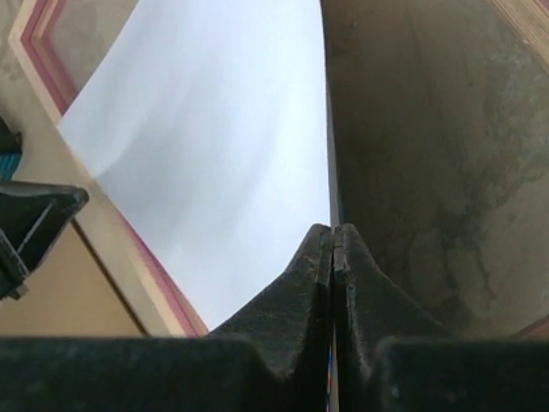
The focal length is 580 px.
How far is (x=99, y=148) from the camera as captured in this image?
0.424 metres

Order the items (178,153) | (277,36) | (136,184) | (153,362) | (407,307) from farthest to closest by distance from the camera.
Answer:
(136,184)
(178,153)
(277,36)
(407,307)
(153,362)

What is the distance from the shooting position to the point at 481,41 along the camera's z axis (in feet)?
0.876

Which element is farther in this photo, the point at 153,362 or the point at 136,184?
the point at 136,184

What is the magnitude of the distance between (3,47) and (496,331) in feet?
1.650

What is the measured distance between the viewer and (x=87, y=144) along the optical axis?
444 mm

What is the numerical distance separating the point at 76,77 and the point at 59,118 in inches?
1.49

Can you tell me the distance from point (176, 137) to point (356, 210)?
0.112 meters

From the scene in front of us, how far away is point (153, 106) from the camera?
352 mm

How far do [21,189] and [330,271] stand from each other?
0.349m

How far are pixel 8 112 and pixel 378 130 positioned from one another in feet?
1.332

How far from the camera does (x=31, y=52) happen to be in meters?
0.502

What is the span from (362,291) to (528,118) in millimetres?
201

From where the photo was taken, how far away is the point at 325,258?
117 millimetres

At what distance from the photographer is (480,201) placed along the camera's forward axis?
28.3cm

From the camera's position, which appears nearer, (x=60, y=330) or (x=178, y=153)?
(x=178, y=153)

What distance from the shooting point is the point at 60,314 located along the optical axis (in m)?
0.577

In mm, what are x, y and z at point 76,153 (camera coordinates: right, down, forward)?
(-152, -41, 465)

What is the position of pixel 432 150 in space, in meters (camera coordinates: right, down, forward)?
(0.083, -0.029, 0.295)

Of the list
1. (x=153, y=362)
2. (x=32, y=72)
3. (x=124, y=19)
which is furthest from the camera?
(x=32, y=72)

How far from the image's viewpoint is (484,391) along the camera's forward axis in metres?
0.032

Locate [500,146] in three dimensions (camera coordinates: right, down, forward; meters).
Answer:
(0.111, -0.029, 0.271)
